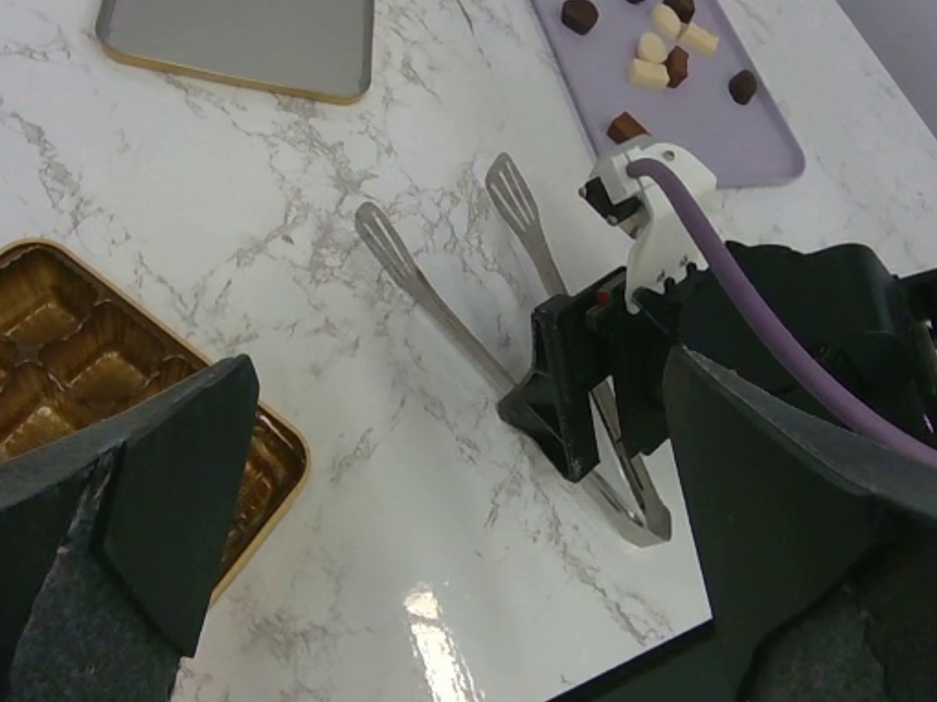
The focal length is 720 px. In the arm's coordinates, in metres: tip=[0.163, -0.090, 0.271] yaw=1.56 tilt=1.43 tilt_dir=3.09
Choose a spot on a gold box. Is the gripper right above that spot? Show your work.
Gold box: at (30, 353)
Going straight down, the gripper lands at: (293, 576)
Error right in the image ≈ -0.135 m
Error up in the image ≈ 0.080 m
Image right, in the arm's axes = (cos(yaw), sin(yaw)) = (cos(1.56), sin(1.56)) = (0.011, 1.000)
Image up, in the arm's axes = (-sin(yaw), cos(yaw)) = (-1.000, 0.011)
Move = error right × image right + error up × image up = -0.135 × (0.011, 1.000) + 0.080 × (-1.000, 0.011) = (-0.081, -0.134) m
Target = tip + move = (0.163, -0.090) + (-0.081, -0.134) = (0.082, -0.224) m
Distance to move = √((-0.081)² + (-0.134)²) = 0.157 m
Lined up (within 0.02 m)? 0.157 ≥ 0.02, so no
